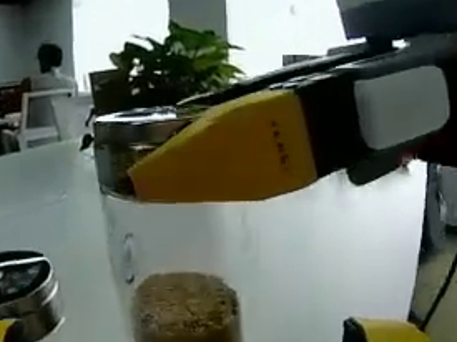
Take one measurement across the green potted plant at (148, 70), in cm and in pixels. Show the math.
True span ≈ 38.9 cm
Edge pixels: (99, 87), (230, 43)
Span in the image = sqrt((230 - 99)^2 + (87 - 43)^2) = 138 px
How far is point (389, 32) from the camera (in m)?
0.13
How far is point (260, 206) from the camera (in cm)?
53.2
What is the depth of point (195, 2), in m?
2.66
